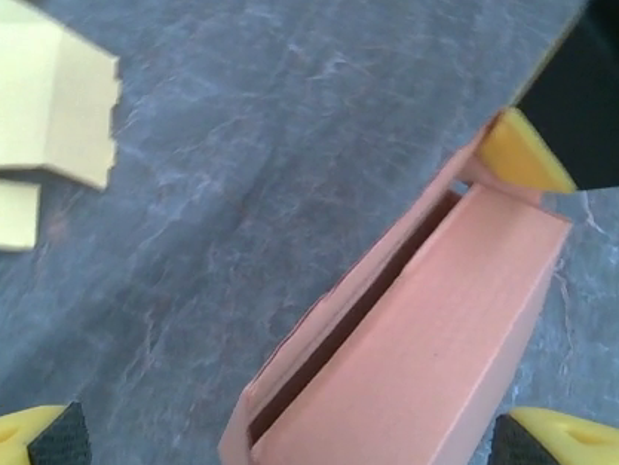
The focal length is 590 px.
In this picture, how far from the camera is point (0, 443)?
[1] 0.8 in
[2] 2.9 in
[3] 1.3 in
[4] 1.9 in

2

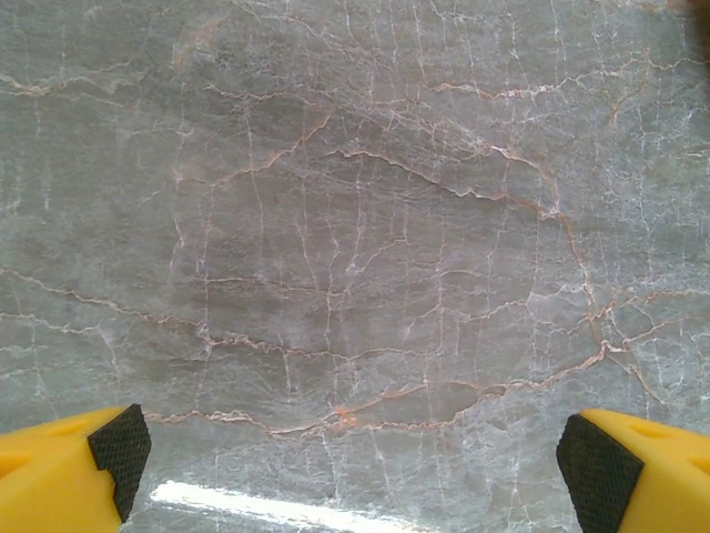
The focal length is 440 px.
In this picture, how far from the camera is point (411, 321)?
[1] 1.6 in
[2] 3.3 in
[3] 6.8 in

3

